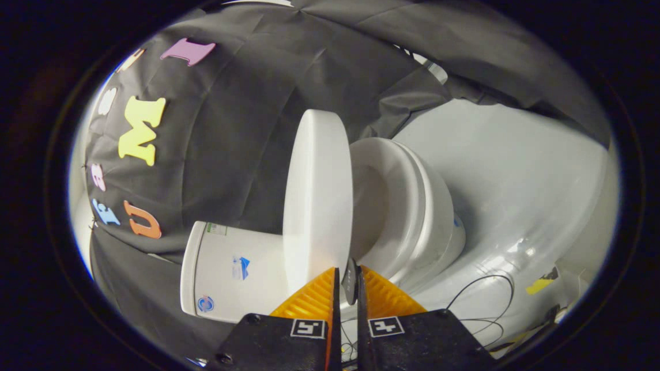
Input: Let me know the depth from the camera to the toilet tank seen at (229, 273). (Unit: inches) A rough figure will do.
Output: About 16 inches
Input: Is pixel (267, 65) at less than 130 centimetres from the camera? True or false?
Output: True
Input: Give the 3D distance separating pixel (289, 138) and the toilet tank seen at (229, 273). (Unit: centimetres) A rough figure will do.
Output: About 78 centimetres
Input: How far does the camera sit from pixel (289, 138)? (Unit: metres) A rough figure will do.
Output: About 0.94 metres
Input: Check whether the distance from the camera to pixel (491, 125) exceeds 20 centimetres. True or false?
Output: True
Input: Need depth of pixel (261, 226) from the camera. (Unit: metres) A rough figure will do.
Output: About 1.20 metres
